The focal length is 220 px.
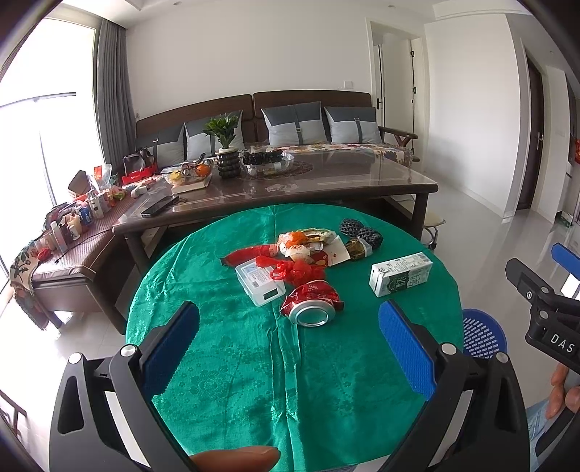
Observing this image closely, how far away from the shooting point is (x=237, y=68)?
5.472 feet

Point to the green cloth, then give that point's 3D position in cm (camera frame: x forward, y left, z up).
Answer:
(232,363), at (26.7, 7.9, -16.5)

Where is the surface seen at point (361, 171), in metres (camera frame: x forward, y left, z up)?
(0.889, -0.308, 0.307)

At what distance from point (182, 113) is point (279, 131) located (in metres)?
1.016

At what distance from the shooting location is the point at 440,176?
90.48 inches

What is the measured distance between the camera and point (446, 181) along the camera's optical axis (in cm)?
221.0

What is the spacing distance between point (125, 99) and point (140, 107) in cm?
21.7

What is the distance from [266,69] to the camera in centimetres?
172.2

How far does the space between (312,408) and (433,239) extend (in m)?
1.253

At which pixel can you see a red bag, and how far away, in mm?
[295,271], 361 mm

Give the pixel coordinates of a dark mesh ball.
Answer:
[363, 232]

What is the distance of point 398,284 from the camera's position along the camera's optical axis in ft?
1.158

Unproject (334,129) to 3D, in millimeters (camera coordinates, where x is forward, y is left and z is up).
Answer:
(1934, -429, 1110)

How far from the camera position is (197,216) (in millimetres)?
666

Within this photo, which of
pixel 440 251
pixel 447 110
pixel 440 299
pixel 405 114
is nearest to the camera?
pixel 440 299

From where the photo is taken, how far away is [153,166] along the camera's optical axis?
1.601 metres

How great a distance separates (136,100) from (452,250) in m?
3.147

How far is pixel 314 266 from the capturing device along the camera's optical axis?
38.1 cm

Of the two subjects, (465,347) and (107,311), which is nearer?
(465,347)

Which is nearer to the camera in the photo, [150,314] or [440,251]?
[150,314]
